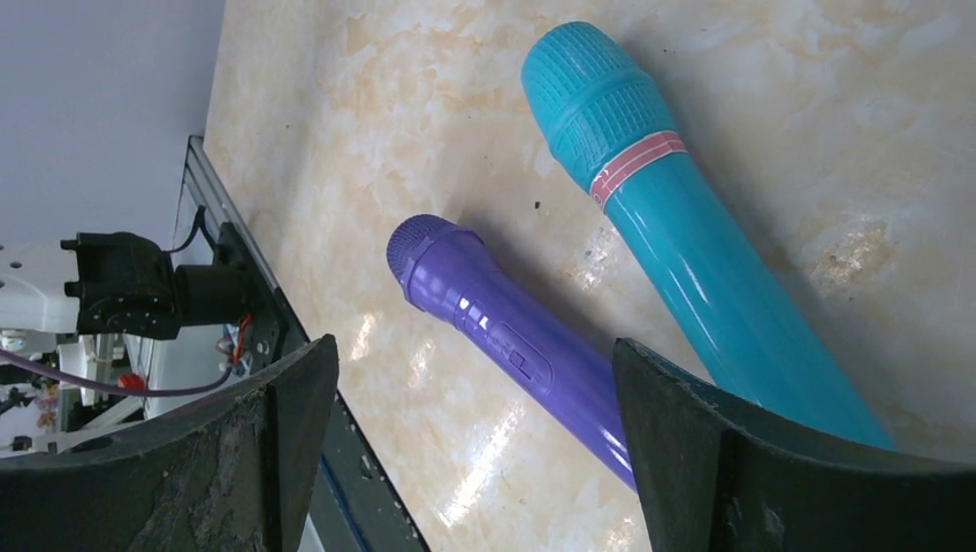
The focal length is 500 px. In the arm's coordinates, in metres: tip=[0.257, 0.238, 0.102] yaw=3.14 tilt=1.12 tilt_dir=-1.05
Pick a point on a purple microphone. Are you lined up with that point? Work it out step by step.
Purple microphone: pixel (456, 284)
Where the gripper would land if it went straight down: (629, 332)
Offset right in the picture ≈ -0.067 m
Offset up in the picture ≈ 0.020 m
Picture right, in the arm's axes = (cos(yaw), sin(yaw)) = (cos(3.14), sin(3.14)) = (-1.000, 0.002)
Picture up, in the arm's axes = (-sin(yaw), cos(yaw)) = (-0.002, -1.000)
Move = offset right · picture right + offset up · picture up = -0.067 · (-1.000, 0.002) + 0.020 · (-0.002, -1.000) = (0.067, -0.020) m
Goal = tip + move = (0.257, 0.238) + (0.067, -0.020) = (0.324, 0.218) m
Distance to move = √(0.067² + (-0.020)²) = 0.070 m
Lined up (within 0.02 m)? 0.070 ≥ 0.02, so no
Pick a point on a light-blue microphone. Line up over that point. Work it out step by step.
Light-blue microphone: pixel (604, 121)
Where the gripper would land if it went straight down: (629, 332)
Offset right in the picture ≈ 0.017 m (measured in the arm's xy plane; from this camera angle, the point appears left of the landing spot)
Offset up in the picture ≈ 0.076 m
Picture right, in the arm's axes = (cos(yaw), sin(yaw)) = (cos(3.14), sin(3.14)) = (-1.000, 0.002)
Picture up, in the arm's axes = (-sin(yaw), cos(yaw)) = (-0.002, -1.000)
Move = offset right · picture right + offset up · picture up = 0.017 · (-1.000, 0.002) + 0.076 · (-0.002, -1.000) = (-0.017, -0.076) m
Goal = tip + move = (0.257, 0.238) + (-0.017, -0.076) = (0.240, 0.162) m
Distance to move = √((-0.017)² + (-0.076)²) = 0.078 m
Lined up before the move (within 0.02 m)? 0.078 ≥ 0.02, so no
